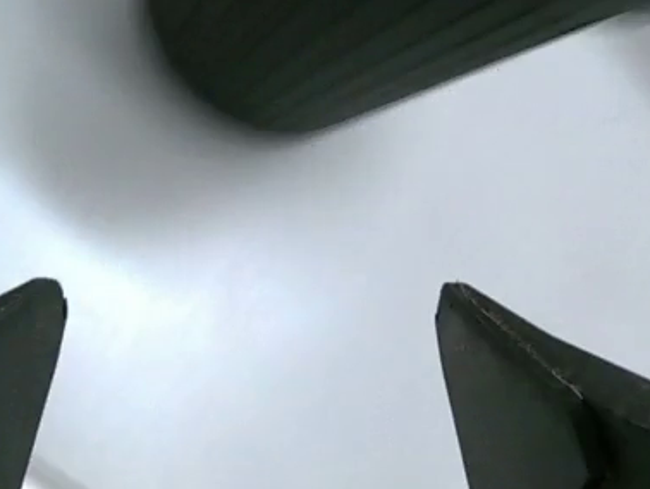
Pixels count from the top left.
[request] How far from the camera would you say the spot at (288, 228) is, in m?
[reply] 0.452 metres.
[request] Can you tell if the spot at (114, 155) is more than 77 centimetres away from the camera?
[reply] No.
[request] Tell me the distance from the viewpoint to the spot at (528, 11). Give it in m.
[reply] 0.253 metres.
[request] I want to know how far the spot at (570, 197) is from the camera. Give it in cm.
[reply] 59.3 centimetres.
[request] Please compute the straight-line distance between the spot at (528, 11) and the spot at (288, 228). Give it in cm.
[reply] 23.5 centimetres.
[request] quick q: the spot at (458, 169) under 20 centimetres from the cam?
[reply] No.
